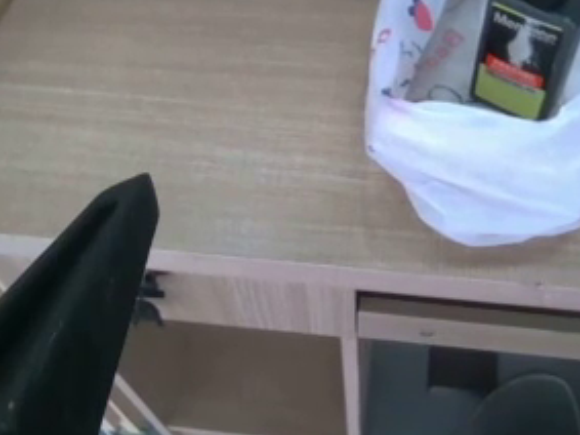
Question: Which is nearer in depth, the spot at pixel (312, 425) or the bag located at (519, 66)?
Answer: The bag located at (519, 66).

Question: Of the two, the spot at pixel (492, 275) and the spot at pixel (330, 394), which is closest to the camera?
Answer: The spot at pixel (492, 275).

Question: How far is it from the bag located at (519, 66) over to the spot at pixel (492, 275), in mm? No need to be exact.
Answer: Approximately 148 mm.

Question: What depth would a depth sensor at the camera report for the spot at pixel (263, 216), in mm? No need to be exact.
Answer: Approximately 462 mm.

